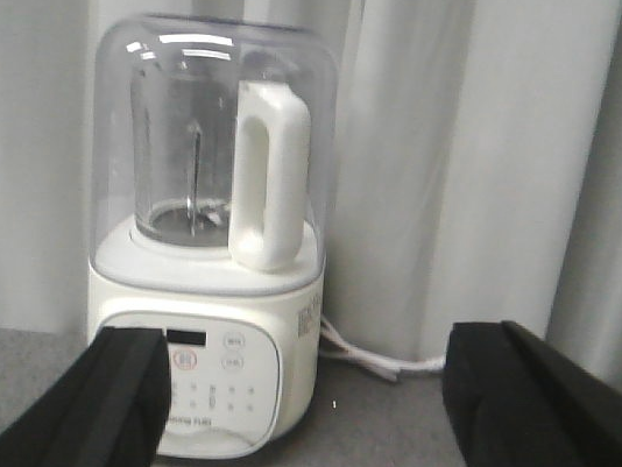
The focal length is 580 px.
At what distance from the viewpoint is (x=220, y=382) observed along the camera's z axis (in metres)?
0.459

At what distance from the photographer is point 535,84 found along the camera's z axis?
57.1cm

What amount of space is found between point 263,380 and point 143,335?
0.368 m

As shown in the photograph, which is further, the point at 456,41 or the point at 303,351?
the point at 456,41

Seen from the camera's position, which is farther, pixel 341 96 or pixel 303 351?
pixel 341 96

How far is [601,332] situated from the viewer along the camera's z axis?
64.9cm

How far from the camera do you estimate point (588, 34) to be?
0.545 m

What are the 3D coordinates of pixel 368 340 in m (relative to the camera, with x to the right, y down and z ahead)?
(0.066, 0.122, 0.662)

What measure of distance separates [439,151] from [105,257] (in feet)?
1.135

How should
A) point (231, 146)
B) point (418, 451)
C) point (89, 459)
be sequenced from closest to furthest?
point (89, 459)
point (231, 146)
point (418, 451)

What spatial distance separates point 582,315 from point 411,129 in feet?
0.943

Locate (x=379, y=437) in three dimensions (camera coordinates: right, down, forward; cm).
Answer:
(6.5, 19.4, 56.0)

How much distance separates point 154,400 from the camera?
98 mm

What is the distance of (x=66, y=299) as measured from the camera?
0.671 metres

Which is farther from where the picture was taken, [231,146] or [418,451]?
[418,451]

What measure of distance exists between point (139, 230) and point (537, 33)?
422 mm

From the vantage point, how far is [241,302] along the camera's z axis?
17.48 inches

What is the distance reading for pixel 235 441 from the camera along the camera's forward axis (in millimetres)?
479

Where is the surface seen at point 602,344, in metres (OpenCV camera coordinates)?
(0.325, 0.123, 0.653)

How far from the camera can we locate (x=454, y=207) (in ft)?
2.042

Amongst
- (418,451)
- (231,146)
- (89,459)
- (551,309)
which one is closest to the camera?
(89,459)

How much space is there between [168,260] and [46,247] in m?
0.250

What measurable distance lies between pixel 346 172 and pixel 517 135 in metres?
0.178
